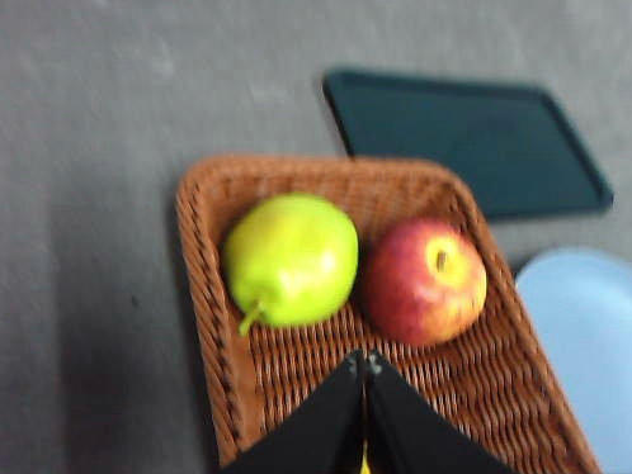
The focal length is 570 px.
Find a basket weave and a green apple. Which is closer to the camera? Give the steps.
Basket weave: at (486, 379), depth ≈ 35.8 cm
Green apple: at (288, 255), depth ≈ 29.2 cm
Depths: 29.2 < 35.8
Closer to the camera: green apple
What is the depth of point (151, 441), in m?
0.297
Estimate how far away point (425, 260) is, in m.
0.324
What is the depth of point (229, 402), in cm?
25.7
